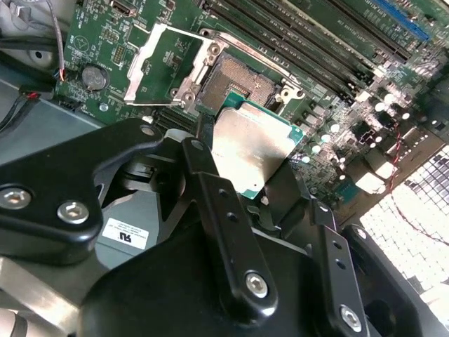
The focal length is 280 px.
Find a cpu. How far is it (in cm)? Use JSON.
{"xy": [252, 144], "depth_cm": 14.5}
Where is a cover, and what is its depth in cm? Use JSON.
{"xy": [190, 87], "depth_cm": 23.5}
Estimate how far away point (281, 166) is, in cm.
15.2
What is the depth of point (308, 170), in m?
0.29
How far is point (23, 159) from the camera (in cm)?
6.7
